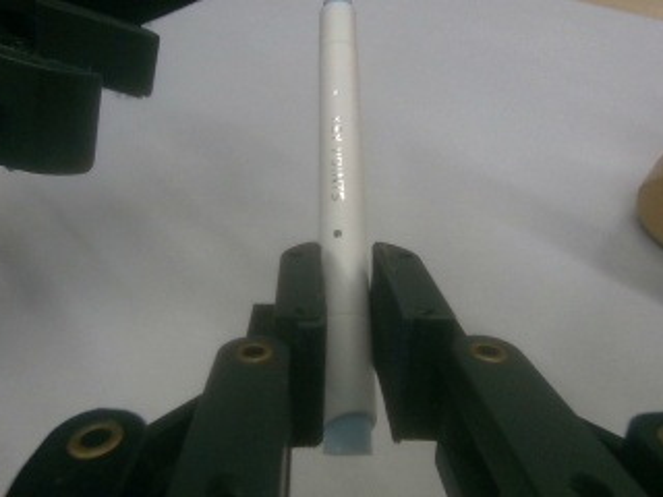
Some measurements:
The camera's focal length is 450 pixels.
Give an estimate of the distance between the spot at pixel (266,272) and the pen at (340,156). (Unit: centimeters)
9.9

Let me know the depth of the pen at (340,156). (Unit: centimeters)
10.7

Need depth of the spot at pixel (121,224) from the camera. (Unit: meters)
0.218

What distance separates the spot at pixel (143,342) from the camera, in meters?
0.175

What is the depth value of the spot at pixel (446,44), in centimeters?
31.8

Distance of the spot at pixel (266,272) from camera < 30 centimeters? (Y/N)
Y

